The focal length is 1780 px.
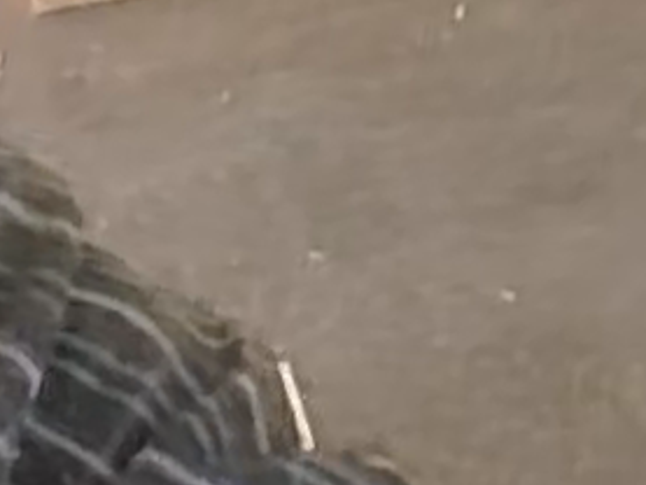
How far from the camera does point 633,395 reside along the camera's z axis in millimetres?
637

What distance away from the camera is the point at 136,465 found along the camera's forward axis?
280 mm

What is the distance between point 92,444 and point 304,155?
1.364 feet

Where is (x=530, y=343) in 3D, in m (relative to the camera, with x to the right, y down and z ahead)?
(0.075, 0.036, 0.645)

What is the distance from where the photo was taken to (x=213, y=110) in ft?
2.307

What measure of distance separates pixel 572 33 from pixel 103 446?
1.552ft

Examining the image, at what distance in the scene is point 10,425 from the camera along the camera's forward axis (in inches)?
10.86

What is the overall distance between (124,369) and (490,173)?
0.408m

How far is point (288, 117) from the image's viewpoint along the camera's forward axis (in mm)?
704

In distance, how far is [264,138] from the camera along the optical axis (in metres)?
0.697

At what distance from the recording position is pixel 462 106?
0.708 metres

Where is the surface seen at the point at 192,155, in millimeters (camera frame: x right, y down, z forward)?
(-51, -34, 691)

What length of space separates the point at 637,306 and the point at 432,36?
5.81 inches

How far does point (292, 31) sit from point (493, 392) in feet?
0.619

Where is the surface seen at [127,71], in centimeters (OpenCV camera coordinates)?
(-7.9, -6.9, 71.6)

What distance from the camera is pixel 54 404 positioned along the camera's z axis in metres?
0.289

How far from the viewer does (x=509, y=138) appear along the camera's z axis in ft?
2.287
